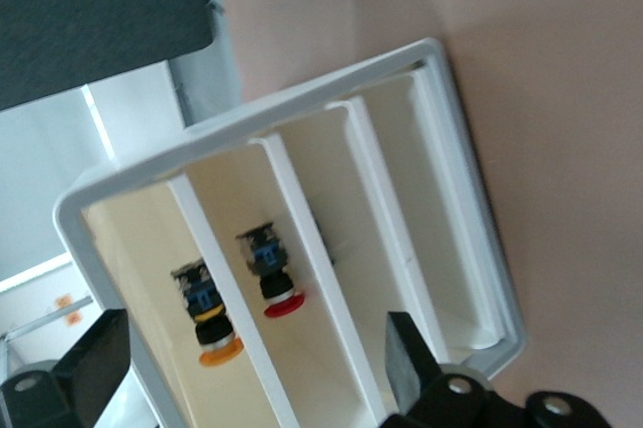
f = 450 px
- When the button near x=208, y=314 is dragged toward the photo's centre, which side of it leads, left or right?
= right
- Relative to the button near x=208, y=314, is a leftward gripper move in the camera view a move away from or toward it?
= toward
